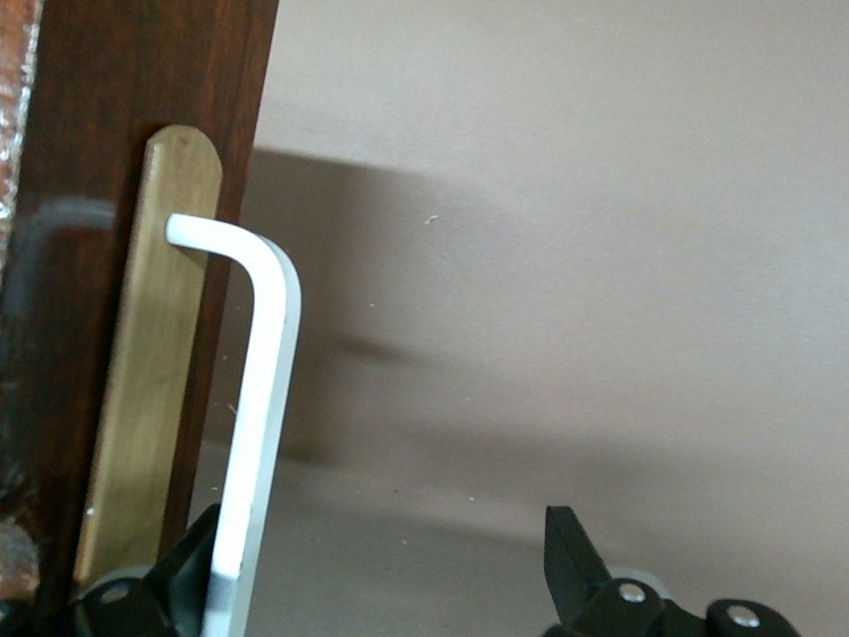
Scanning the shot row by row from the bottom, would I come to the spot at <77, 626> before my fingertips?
yes
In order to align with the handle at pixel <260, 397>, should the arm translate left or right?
left
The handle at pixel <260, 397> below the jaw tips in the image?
no
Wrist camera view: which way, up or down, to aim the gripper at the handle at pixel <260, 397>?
up
